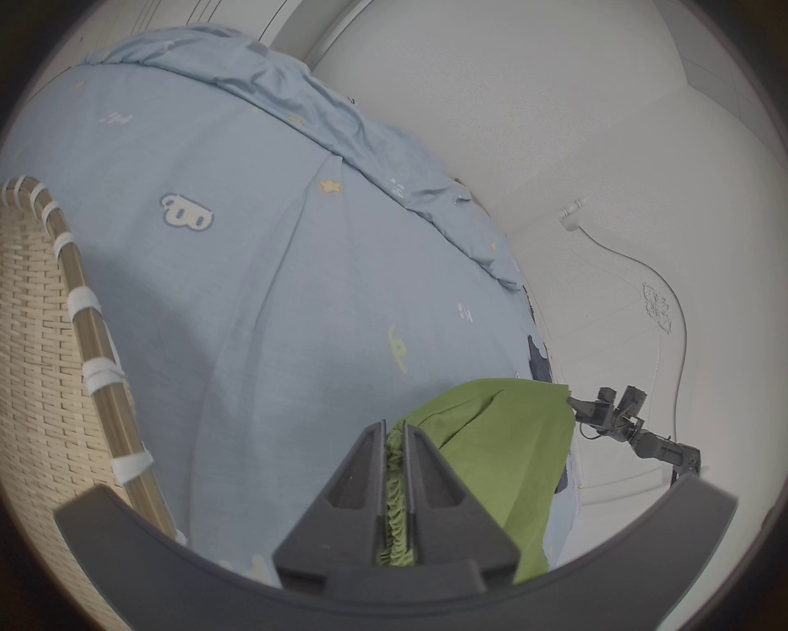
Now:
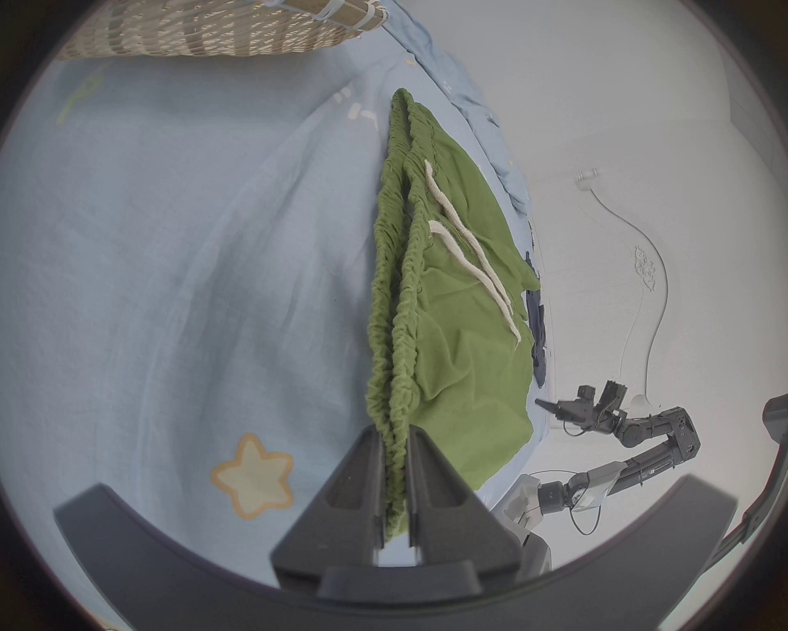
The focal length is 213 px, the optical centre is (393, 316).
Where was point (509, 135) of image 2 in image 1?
[479, 185]
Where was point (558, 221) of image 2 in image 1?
[553, 274]
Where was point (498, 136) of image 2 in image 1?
[473, 218]
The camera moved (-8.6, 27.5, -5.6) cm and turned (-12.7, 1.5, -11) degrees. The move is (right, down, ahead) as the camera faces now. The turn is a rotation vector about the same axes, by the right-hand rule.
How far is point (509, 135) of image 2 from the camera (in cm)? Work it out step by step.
In image 1: (479, 185)
Lens distortion: too large to triangulate
Estimated depth ~ 116.4 cm
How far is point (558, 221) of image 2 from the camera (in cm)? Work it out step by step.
In image 1: (553, 274)
Lens distortion: too large to triangulate
Estimated depth ~ 95.1 cm
